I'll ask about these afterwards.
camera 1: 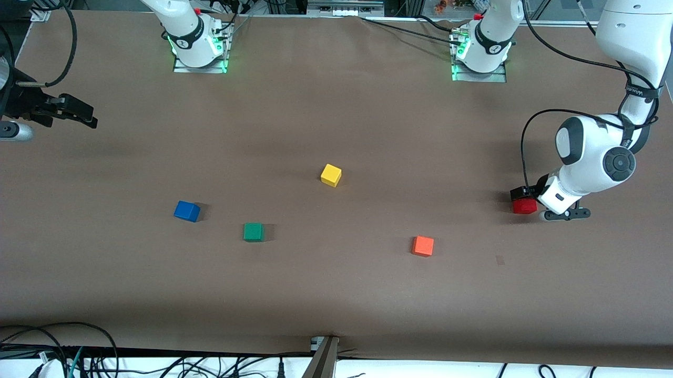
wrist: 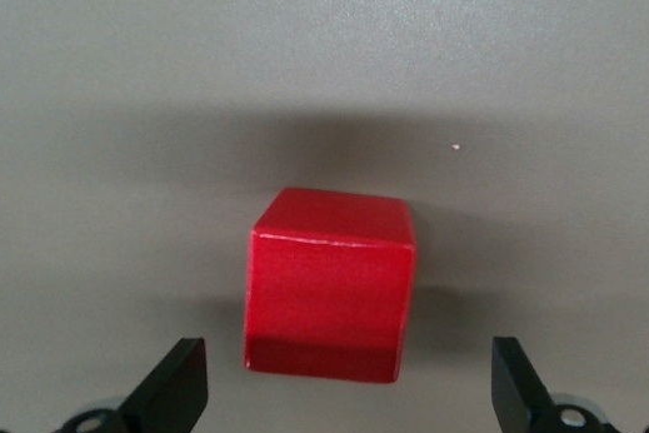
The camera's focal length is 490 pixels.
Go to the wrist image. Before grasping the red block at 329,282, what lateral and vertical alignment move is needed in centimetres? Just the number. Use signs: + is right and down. (-0.5, -2.8)
